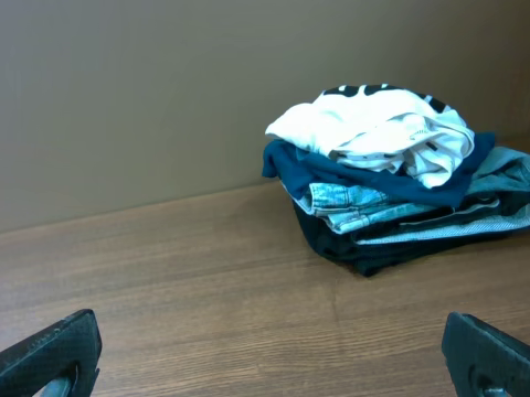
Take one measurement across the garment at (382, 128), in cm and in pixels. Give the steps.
Actual size ~ 21.0 cm
Edges: (295, 105), (469, 152)
Size in pixels = sqrt((469 - 295)**2 + (152 - 105)**2) = 180 px
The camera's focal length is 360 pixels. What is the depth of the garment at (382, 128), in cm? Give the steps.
Depth = focal length * actual size / size in pixels = 360 * 21.0 / 180 = 42.0 cm
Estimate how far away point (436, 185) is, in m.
0.385
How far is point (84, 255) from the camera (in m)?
0.516
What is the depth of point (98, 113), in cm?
54.8
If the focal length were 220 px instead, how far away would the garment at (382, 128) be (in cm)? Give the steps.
Depth = focal length * actual size / size in pixels = 220 * 21.0 / 180 = 25.7 cm
